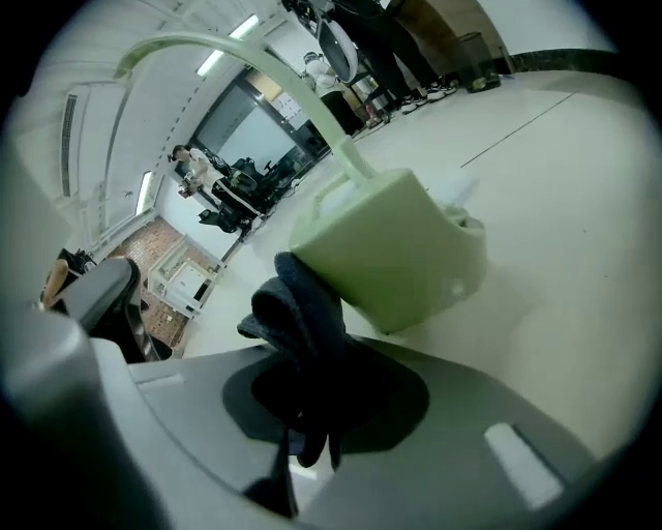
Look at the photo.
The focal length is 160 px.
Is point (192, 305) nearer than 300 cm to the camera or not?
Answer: yes
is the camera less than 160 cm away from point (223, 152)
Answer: no
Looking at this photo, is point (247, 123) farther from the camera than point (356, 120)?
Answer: yes
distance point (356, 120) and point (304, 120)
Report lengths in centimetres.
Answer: about 128 cm
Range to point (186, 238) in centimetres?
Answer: about 164 cm
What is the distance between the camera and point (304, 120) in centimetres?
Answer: about 238 cm
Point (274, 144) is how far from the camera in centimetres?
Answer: about 263 cm
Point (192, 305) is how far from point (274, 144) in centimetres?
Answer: about 314 cm
